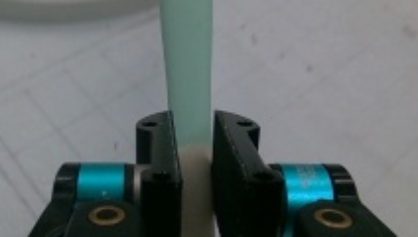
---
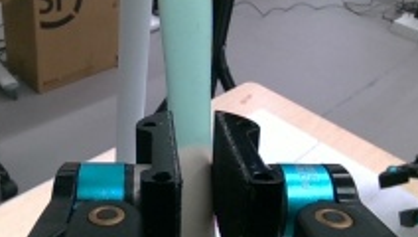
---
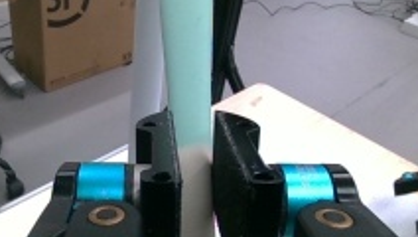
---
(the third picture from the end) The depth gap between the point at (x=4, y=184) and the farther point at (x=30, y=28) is 48 mm.
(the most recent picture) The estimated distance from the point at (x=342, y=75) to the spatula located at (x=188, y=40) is 2538 mm.
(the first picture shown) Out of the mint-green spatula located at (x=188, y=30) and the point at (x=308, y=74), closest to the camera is the mint-green spatula located at (x=188, y=30).
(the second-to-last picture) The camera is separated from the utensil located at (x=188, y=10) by 130 mm.
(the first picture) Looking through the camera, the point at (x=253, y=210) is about 79 mm away.
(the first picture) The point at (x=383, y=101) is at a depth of 214 mm.
